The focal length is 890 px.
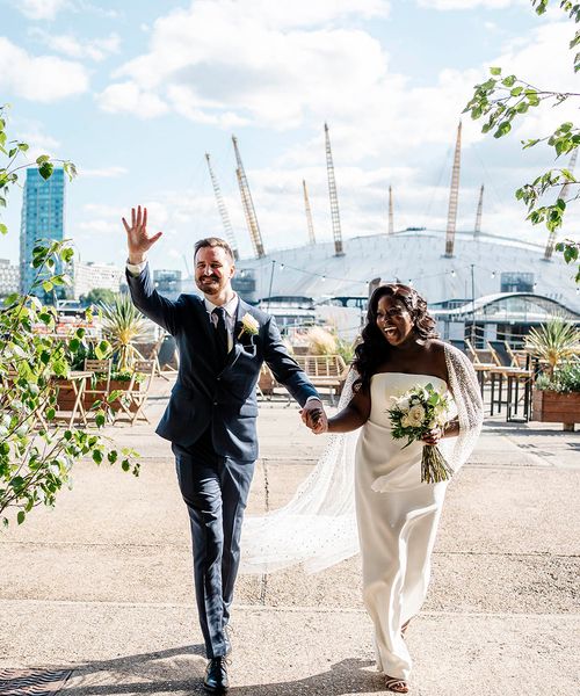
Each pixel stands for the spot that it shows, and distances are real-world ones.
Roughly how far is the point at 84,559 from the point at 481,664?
2.69 meters

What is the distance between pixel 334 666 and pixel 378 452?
0.93 m

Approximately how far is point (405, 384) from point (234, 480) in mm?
873

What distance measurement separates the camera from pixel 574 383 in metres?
12.6

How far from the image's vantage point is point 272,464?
9125 millimetres

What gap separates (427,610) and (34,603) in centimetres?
203

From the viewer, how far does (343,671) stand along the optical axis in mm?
3777

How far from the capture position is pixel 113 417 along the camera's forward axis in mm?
3559

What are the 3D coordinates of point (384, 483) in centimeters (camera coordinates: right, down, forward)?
(41, 59, 385)

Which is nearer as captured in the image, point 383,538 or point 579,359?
point 383,538

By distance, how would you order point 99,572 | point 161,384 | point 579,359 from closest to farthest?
point 99,572, point 579,359, point 161,384

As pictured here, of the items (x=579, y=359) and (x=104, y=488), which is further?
(x=579, y=359)

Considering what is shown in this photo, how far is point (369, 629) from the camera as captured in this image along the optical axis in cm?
429

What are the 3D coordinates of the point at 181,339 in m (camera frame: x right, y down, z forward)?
(-0.49, -0.04, 4.02)

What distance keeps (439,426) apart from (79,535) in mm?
3261

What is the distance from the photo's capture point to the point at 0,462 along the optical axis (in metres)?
3.30

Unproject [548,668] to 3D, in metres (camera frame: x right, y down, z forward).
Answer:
(1.10, 1.37, 3.79)

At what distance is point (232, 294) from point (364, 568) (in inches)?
54.6

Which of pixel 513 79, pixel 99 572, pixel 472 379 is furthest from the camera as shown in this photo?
pixel 99 572

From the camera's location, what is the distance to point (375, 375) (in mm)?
4059

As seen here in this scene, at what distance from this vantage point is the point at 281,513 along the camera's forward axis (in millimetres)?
5094

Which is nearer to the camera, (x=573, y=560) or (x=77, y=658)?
(x=77, y=658)

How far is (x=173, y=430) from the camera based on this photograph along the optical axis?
12.8 feet
